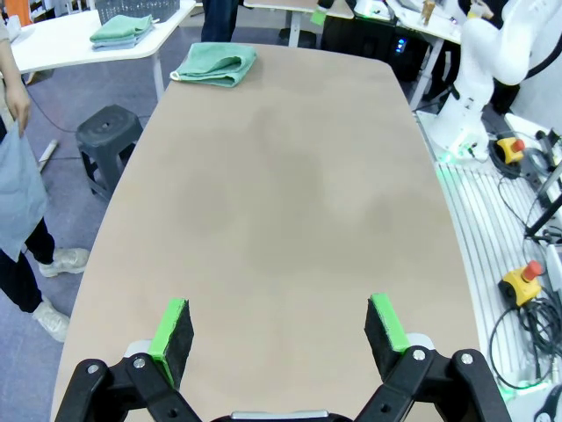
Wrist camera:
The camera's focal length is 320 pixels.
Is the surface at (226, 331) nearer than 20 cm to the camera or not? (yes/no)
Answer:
no
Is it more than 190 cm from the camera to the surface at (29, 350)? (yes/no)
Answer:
no
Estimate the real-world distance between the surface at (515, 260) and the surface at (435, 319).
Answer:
~44.8 cm
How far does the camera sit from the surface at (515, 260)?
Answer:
~64.9 cm
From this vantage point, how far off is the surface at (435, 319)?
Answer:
~40.9 cm
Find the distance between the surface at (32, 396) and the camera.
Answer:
~90.4 cm
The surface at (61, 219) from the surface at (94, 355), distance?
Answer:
~145.2 cm
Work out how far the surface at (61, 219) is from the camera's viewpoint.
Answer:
~143.2 cm
